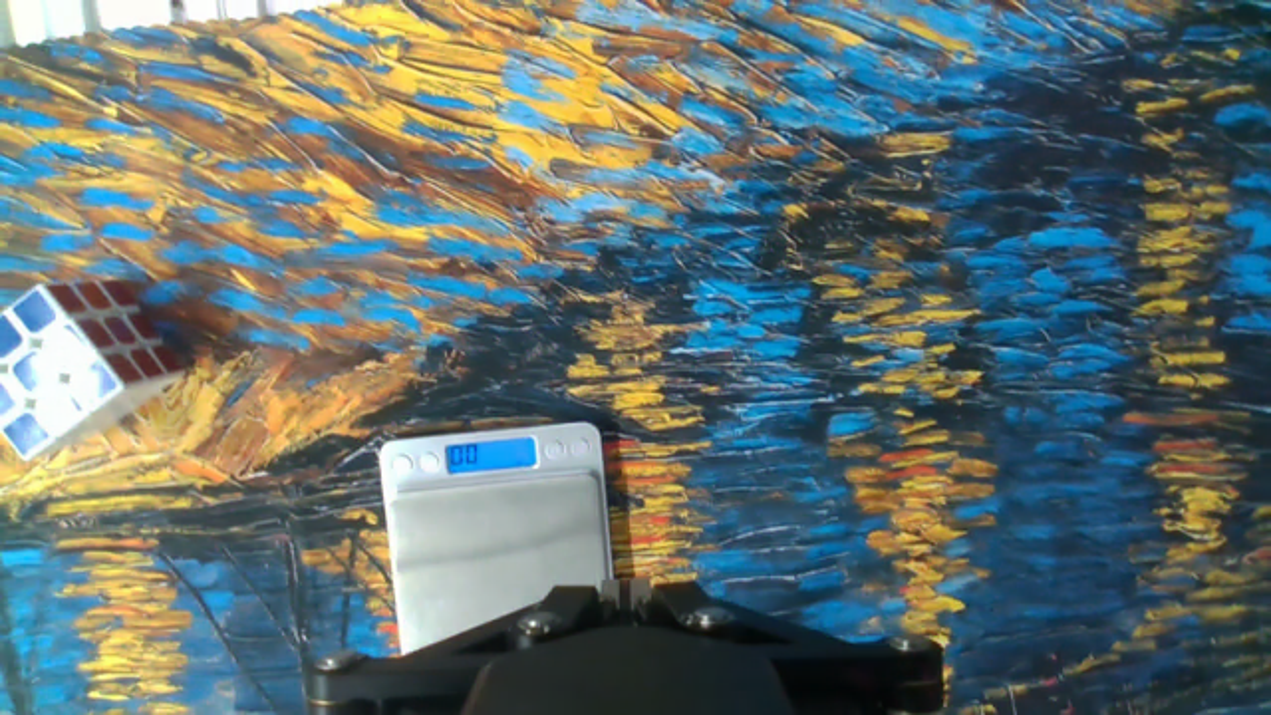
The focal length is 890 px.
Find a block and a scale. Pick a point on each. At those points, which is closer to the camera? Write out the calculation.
Block: pixel (90, 364), depth ≈ 37.4 cm
Scale: pixel (497, 509), depth ≈ 42.8 cm
Comparison: 37.4 < 42.8
Closer to the camera: block
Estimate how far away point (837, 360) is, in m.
0.436
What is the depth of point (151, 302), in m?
0.426
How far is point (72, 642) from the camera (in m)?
0.442
